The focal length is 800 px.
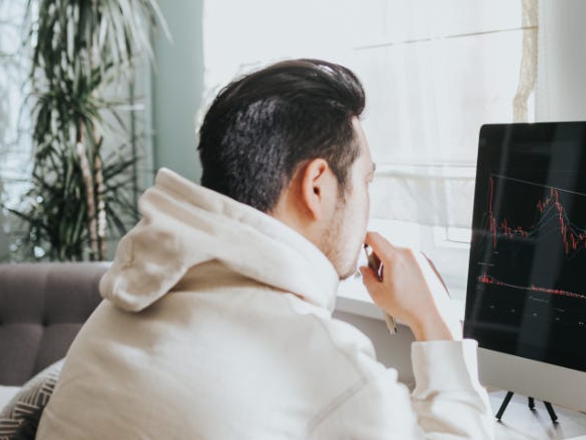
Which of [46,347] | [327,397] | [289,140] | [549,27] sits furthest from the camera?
[46,347]

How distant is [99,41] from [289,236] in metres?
2.30

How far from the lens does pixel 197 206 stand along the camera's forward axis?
973mm

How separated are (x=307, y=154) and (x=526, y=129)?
547 mm

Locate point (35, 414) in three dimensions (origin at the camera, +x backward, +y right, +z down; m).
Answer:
(-1.67, -0.48, 0.37)

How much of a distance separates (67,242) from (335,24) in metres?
1.29

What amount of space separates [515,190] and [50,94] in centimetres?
202

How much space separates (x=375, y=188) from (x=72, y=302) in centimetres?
101

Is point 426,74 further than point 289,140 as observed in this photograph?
Yes

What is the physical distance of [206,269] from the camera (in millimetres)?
942

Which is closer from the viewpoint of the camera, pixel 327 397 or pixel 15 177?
pixel 327 397

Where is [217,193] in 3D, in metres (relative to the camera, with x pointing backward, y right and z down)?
(-0.98, -0.09, -0.03)

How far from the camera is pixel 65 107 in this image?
298 cm

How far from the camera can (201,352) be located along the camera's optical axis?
872mm

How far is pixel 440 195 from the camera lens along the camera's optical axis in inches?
84.4

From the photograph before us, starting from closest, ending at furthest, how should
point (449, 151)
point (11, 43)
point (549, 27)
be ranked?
point (549, 27) < point (449, 151) < point (11, 43)

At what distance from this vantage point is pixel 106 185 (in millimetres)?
3383

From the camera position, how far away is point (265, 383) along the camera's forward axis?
85cm

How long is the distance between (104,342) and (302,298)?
22 cm

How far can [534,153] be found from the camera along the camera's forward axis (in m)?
1.39

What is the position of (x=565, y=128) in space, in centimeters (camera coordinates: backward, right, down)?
(-133, 47, -16)

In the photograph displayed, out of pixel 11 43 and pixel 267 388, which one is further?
pixel 11 43

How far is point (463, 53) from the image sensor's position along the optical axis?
202cm
